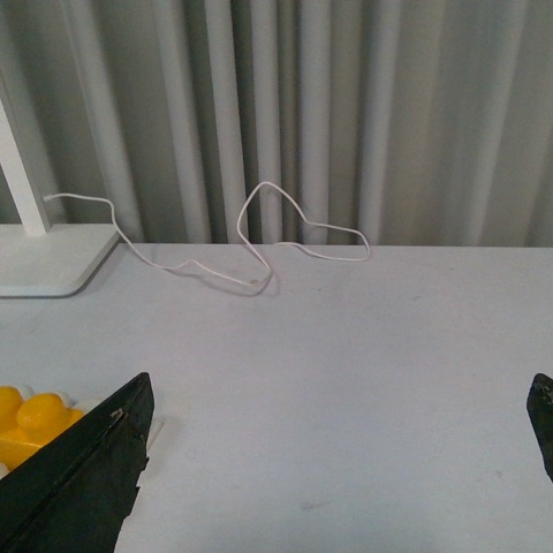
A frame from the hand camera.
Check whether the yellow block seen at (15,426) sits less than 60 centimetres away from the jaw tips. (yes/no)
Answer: yes
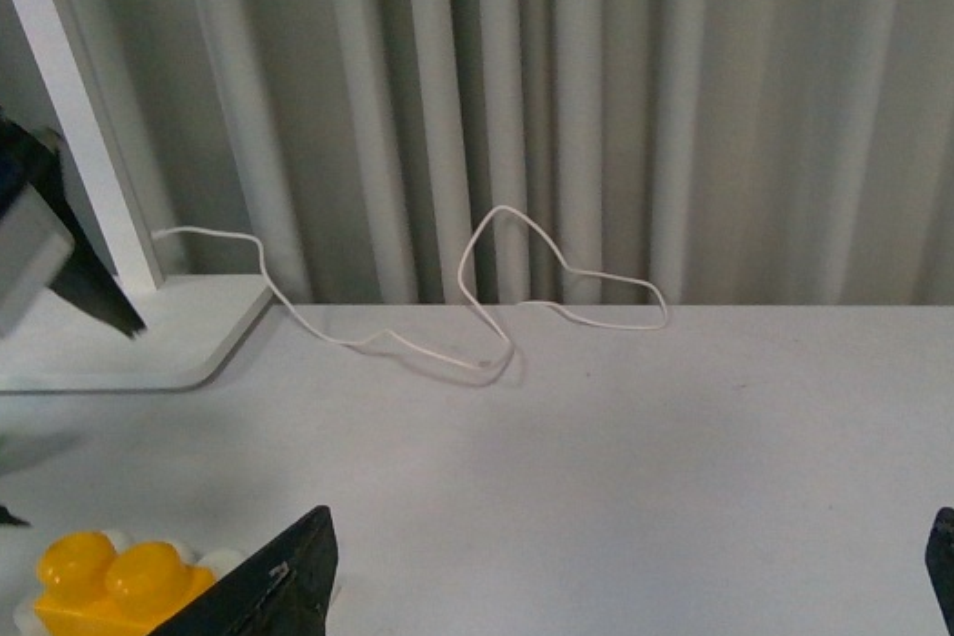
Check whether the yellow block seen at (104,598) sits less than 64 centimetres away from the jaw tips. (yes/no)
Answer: yes
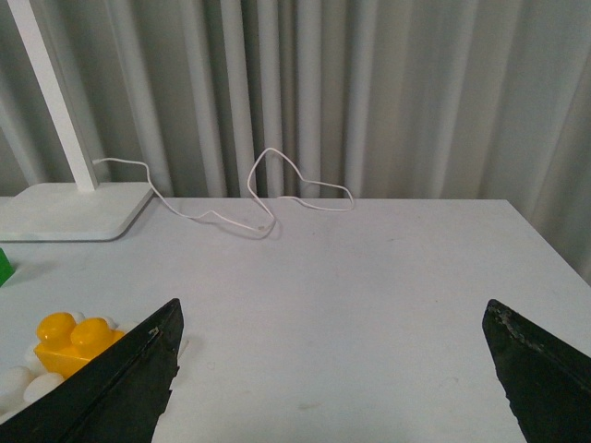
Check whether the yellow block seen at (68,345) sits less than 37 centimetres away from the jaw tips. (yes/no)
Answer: yes
